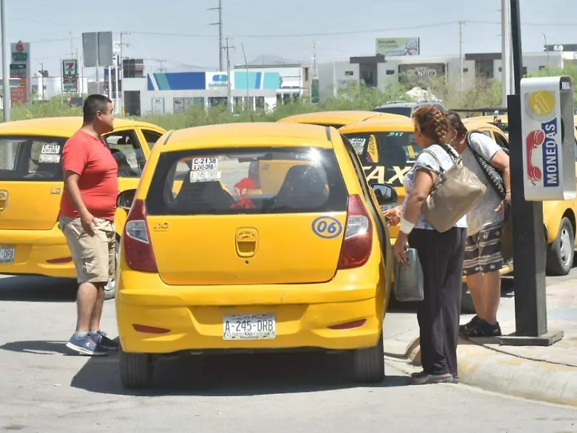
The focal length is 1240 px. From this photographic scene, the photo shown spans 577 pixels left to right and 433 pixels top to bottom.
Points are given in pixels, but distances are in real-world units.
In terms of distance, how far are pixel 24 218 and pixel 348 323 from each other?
5.09m

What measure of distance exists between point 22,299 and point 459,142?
5.28 metres

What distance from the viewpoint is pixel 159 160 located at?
7.93 metres

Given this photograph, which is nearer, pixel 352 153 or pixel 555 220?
pixel 352 153

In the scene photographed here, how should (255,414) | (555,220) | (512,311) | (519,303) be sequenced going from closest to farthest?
(255,414), (519,303), (512,311), (555,220)

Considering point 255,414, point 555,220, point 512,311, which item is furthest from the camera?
point 555,220

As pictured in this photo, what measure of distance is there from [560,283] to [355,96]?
61636mm

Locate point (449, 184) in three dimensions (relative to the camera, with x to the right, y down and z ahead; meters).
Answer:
(1.00, -0.20, 7.68)

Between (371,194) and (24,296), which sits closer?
(371,194)

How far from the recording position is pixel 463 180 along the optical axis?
7.69m

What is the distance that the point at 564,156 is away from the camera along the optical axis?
8304mm

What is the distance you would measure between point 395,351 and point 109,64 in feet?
80.0

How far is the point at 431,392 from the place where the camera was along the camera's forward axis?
302 inches

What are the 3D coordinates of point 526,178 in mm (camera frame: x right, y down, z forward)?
(1594, -257, 8326)

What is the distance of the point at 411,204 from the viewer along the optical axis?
7604mm

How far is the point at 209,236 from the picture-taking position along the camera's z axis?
7549 millimetres

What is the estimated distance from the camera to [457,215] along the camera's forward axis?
7.67m

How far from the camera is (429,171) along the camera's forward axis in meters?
7.69

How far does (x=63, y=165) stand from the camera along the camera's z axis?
30.3ft

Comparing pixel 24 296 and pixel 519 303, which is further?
pixel 24 296

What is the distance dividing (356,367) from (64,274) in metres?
4.52

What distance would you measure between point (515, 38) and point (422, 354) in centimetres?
226

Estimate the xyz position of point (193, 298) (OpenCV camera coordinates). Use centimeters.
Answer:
(-57, 49, 742)
